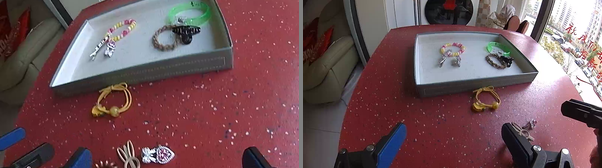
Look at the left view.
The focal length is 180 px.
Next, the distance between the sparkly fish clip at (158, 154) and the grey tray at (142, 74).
10.5 cm
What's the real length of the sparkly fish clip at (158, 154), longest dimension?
3.4 cm
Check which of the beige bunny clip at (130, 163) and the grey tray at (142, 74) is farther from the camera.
The grey tray
